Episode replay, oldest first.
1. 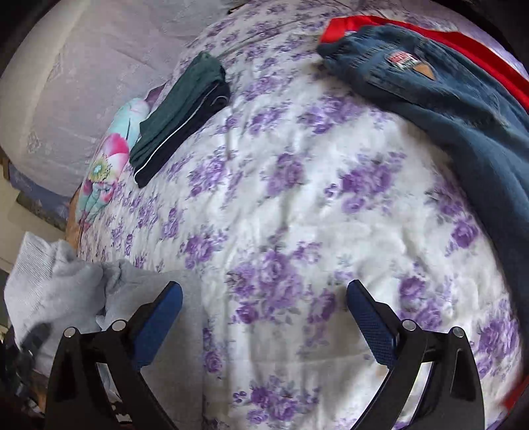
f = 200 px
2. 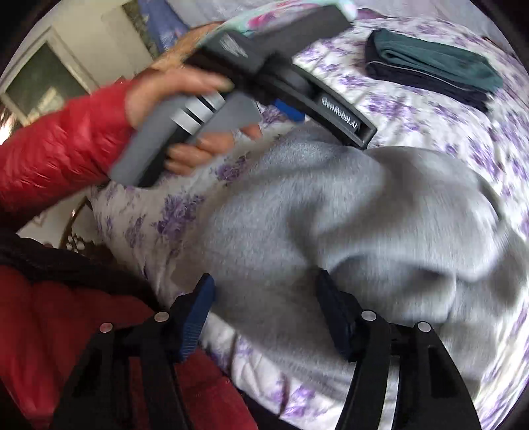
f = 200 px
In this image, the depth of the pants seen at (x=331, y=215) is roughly 12.3 cm.
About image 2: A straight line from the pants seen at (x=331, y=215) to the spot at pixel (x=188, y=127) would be 11.9 cm long.
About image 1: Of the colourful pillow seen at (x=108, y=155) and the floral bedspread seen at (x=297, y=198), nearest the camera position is the floral bedspread.
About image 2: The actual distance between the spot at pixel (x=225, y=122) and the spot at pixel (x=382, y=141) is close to 17.4 cm.
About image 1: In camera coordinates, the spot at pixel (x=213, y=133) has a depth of 27.4 cm.
